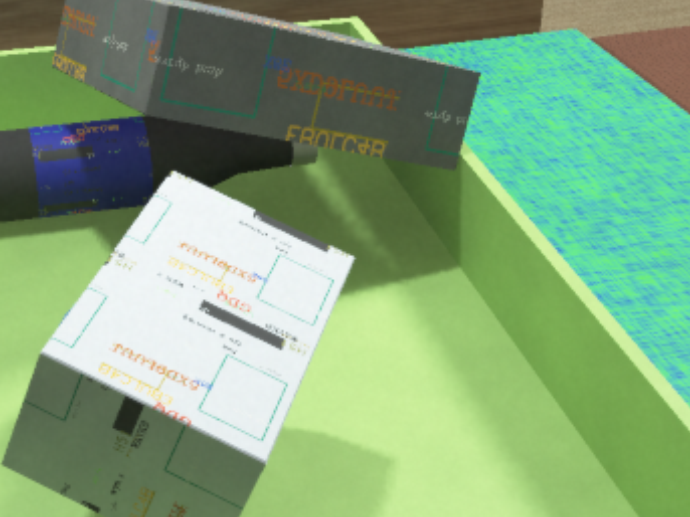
Give me the depth of the box at (262, 75). Report lengths in inches. Leave out the unit. 30.3
distance camera point (513, 262)
Report lengths in inches. Leave out the unit. 31.2
If you measured straight from point (63, 244) to the box at (262, 75) with a ruler, what would you get? Report lengths in inches. Leave out the unit. 7.9
Point (437, 421) from point (67, 137), distance? Report lengths in inches. Leave out the unit. 12.5
Which is nearer in depth, point (284, 65) or point (507, 67)? point (284, 65)
Which is more close to camera, point (437, 421) or point (63, 244)? point (437, 421)
Depth to point (67, 137), please. Report lengths in inches. Leave out the unit. 35.0
the camera and point (13, 242) less than 20 inches apart? Nope.
